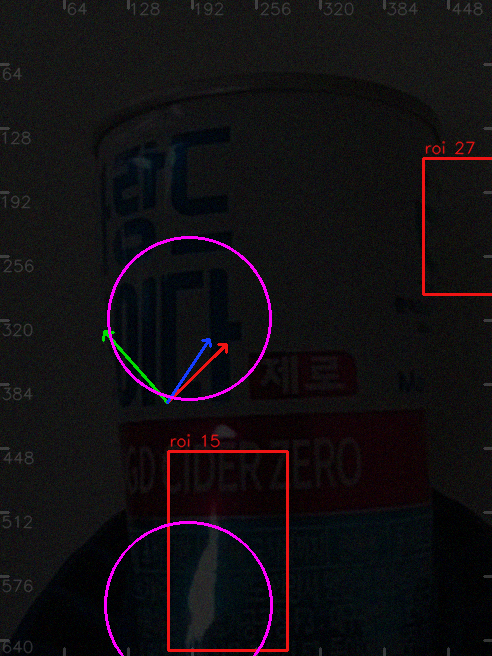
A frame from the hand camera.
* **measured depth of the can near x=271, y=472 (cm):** 10.7
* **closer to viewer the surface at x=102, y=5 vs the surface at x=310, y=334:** surface at x=310, y=334
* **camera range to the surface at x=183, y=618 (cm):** 11.1
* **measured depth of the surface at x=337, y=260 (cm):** 10.8
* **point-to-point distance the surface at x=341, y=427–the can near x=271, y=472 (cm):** 1.0
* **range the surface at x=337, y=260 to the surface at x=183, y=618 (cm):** 4.7
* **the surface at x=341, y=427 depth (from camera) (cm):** 10.8
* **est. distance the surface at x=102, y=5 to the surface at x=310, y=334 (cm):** 9.5
